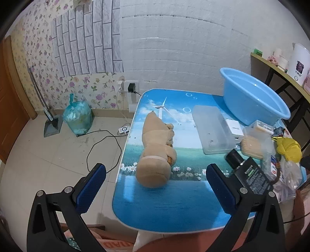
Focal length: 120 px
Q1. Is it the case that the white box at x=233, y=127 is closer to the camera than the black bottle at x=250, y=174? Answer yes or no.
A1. no

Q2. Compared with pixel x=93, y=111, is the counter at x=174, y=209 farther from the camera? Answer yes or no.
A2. no

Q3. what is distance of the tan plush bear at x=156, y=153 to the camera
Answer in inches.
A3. From the lens, the tan plush bear at x=156, y=153 is about 5.8 in away.

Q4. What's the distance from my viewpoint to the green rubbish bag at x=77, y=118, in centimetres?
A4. From the lens, the green rubbish bag at x=77, y=118 is about 81.1 cm away.

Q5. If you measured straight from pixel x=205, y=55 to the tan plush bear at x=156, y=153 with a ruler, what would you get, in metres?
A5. The estimated distance from the tan plush bear at x=156, y=153 to pixel x=205, y=55 is 0.751 m.

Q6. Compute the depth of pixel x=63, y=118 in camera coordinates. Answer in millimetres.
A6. Looking through the camera, pixel x=63, y=118 is about 794 mm away.

